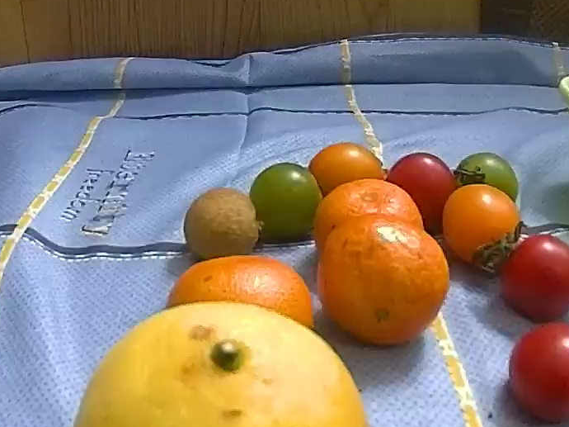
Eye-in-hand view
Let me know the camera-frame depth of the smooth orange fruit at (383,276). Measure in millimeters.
168 mm

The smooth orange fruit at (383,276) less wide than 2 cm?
no

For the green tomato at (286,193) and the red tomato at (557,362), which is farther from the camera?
the green tomato

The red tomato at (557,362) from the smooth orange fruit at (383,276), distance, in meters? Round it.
0.05 m

